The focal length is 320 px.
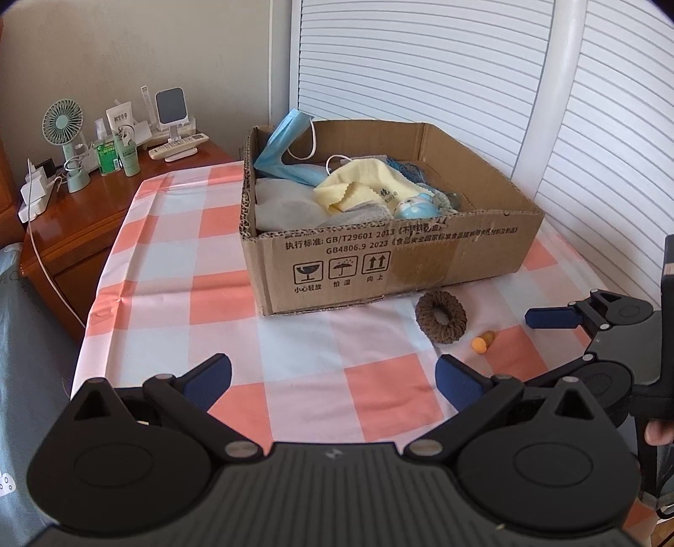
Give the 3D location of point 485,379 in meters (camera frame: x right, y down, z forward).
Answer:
(0.050, 0.033, 0.093)

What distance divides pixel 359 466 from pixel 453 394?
7.1 centimetres

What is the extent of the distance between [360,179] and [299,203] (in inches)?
2.97

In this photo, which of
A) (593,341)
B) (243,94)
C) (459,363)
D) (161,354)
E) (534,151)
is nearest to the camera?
(459,363)

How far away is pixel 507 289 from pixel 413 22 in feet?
1.811

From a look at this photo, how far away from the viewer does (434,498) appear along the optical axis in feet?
0.140

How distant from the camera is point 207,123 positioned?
79.4 centimetres

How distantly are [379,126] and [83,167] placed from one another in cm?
62.1

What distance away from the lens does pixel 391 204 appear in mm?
307

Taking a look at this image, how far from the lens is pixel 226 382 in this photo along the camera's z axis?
12.4 cm

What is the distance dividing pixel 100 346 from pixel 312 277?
0.181 m

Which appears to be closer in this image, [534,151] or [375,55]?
[534,151]

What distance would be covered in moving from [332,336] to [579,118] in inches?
17.59

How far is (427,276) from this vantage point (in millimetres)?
241

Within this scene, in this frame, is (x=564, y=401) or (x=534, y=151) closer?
(x=564, y=401)

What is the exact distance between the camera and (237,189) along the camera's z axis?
36.4 cm

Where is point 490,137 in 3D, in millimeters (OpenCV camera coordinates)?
(278, -256, 468)

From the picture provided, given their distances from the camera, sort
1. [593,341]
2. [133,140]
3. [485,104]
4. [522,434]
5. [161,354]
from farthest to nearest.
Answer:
[133,140]
[485,104]
[161,354]
[593,341]
[522,434]

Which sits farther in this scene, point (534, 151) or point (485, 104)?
point (485, 104)

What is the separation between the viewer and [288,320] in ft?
0.767

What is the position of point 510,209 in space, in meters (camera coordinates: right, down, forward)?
(0.173, -0.070, 0.269)

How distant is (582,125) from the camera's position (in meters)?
0.298

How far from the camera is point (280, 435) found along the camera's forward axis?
0.566 ft
